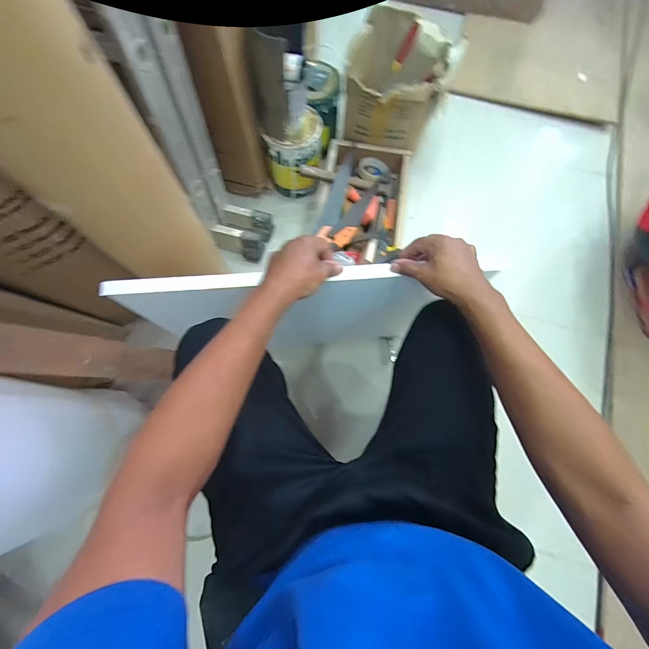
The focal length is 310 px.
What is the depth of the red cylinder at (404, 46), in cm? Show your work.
Edge pixels: (419, 22), (393, 71)
Actual span ≈ 16.8 cm
Apparent span = sqrt((419 - 393)^2 + (71 - 22)^2) = 55 px
Distance from the camera = focal length * actual span / apparent span = 310 * 16.8 / 55 = 94.7 cm
